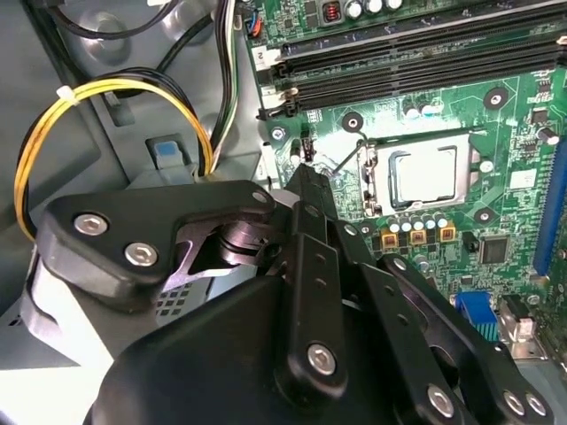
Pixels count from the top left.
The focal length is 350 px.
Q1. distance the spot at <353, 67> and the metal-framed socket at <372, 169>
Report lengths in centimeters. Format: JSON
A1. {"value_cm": 6}

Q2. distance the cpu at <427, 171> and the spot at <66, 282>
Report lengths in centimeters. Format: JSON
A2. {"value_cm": 19}

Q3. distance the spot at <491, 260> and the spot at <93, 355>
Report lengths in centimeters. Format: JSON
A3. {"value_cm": 25}

